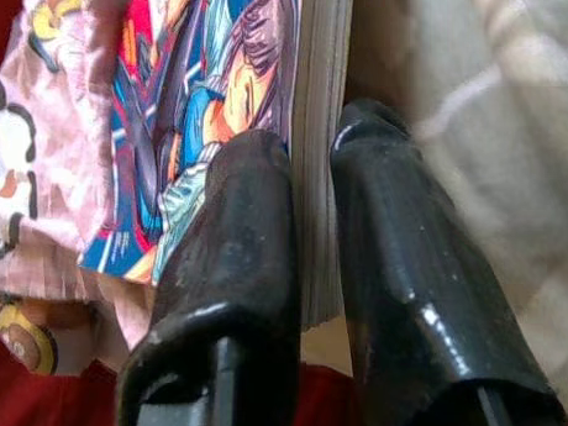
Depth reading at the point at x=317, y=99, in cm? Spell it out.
Nine centimetres.
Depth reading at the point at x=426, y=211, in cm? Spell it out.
Six centimetres.
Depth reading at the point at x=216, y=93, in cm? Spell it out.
Fourteen centimetres.
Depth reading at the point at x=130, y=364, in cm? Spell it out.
Six centimetres.
